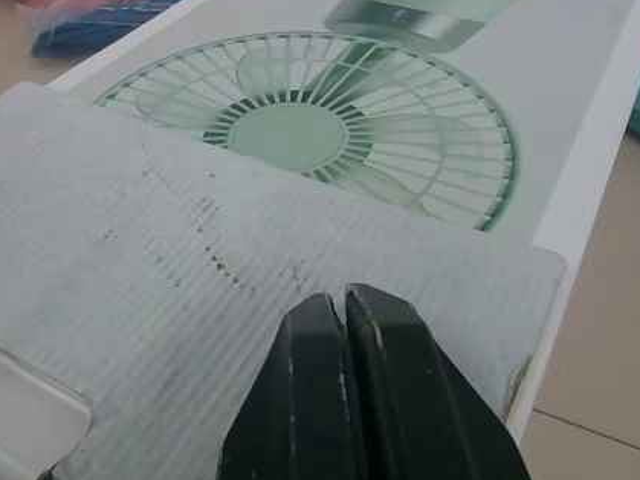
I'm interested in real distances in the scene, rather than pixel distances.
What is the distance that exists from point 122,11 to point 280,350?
35.2 centimetres

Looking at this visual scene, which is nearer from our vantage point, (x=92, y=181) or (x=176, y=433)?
(x=176, y=433)

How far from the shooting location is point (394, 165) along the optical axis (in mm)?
146

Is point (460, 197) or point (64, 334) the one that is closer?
point (64, 334)

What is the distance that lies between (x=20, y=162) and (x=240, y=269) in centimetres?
6.7

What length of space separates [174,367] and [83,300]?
26mm

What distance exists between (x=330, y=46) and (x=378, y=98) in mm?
31

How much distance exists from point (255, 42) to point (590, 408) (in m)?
0.16

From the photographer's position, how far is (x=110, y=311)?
0.12m

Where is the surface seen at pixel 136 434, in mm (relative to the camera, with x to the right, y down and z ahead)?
(-30, 32, 97)

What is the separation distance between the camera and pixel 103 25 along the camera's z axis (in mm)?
374

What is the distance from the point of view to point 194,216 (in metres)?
0.14

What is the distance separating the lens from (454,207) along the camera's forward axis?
136 millimetres

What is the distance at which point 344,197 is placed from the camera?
13.7cm

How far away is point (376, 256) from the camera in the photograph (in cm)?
12.4

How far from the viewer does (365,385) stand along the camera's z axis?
74mm

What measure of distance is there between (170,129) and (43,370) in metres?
0.08

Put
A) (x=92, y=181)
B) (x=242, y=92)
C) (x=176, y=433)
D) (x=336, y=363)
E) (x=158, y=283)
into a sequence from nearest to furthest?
1. (x=336, y=363)
2. (x=176, y=433)
3. (x=158, y=283)
4. (x=92, y=181)
5. (x=242, y=92)

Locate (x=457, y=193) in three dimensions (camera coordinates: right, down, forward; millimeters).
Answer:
(30, -10, 138)

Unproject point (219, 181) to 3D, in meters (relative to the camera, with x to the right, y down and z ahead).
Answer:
(-0.024, -0.014, 0.143)

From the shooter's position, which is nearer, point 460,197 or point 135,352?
point 135,352

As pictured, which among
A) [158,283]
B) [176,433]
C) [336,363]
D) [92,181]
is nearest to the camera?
[336,363]

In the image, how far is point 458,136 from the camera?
0.15 m
